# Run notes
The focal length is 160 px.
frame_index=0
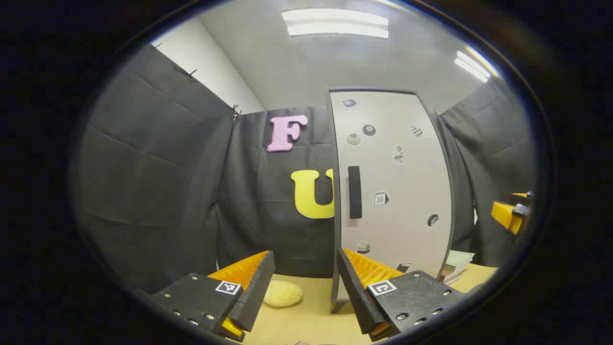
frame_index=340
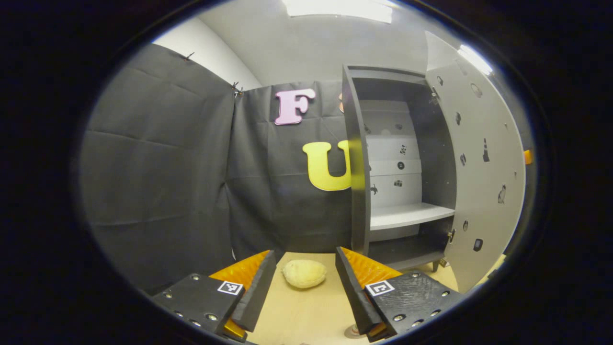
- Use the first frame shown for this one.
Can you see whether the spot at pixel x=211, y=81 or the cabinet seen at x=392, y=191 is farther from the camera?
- the spot at pixel x=211, y=81
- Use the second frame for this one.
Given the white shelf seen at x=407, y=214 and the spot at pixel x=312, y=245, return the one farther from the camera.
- the spot at pixel x=312, y=245
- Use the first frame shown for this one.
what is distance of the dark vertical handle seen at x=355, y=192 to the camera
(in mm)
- approximately 370 mm
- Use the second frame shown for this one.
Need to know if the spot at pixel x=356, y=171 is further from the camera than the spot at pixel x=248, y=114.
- nope
